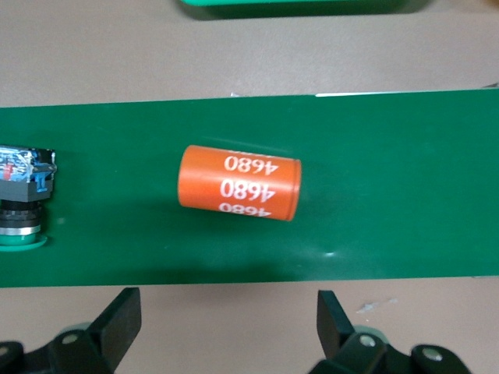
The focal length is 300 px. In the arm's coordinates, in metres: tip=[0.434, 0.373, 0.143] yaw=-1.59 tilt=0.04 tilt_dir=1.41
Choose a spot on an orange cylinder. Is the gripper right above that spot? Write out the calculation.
Orange cylinder: pixel (236, 182)
Going straight down, the gripper lands at: (241, 250)
Gap right in the image ~ 0.001 m
Gap up in the image ~ 0.059 m
Image right, in the arm's axes = (cos(yaw), sin(yaw)) = (cos(-1.59), sin(-1.59)) = (-0.019, -1.000)
Image up, in the arm's axes = (-sin(yaw), cos(yaw)) = (1.000, -0.019)
Move = gap right * image right + gap up * image up = 0.001 * (-0.019, -1.000) + 0.059 * (1.000, -0.019) = (0.059, -0.002) m
Target = tip + move = (0.434, 0.373) + (0.059, -0.002) = (0.493, 0.371) m
Distance to move = sqrt(0.059**2 + (-0.002)**2) = 0.059 m
Lined up (within 0.02 m)? 0.059 >= 0.02, so no
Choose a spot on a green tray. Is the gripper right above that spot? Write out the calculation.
Green tray: pixel (399, 202)
Going straight down, the gripper lands at: (241, 250)
Gap right in the image ~ 0.125 m
Gap up in the image ~ 0.037 m
Image right, in the arm's axes = (cos(yaw), sin(yaw)) = (cos(-1.59), sin(-1.59)) = (-0.019, -1.000)
Image up, in the arm's axes = (-sin(yaw), cos(yaw)) = (1.000, -0.019)
Move = gap right * image right + gap up * image up = 0.125 * (-0.019, -1.000) + 0.037 * (1.000, -0.019) = (0.035, -0.126) m
Target = tip + move = (0.434, 0.373) + (0.035, -0.126) = (0.469, 0.247) m
Distance to move = sqrt(0.035**2 + (-0.126)**2) = 0.131 m
Lined up (within 0.02 m)? 0.131 >= 0.02, so no
